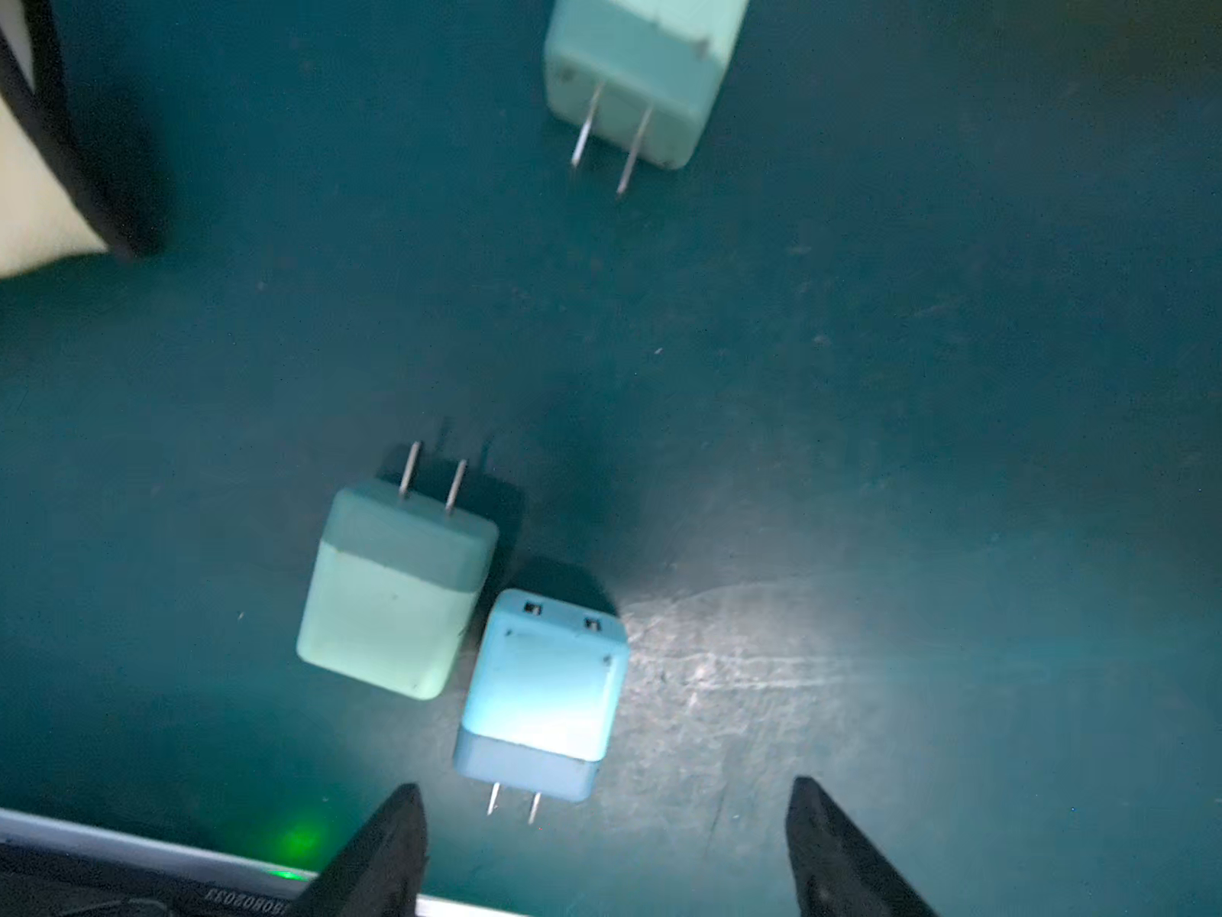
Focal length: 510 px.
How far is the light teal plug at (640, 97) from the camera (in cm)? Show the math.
Real size ≈ 4.1 cm
Endpoints: (547, 97), (715, 97)
Size in the image = 715 − 547 = 168 px
Depth = focal length × real size / size in the image = 510 × 4.1 / 168 = 12.4 cm
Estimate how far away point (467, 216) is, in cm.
14.5
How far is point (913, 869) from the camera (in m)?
0.186
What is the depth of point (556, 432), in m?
0.156
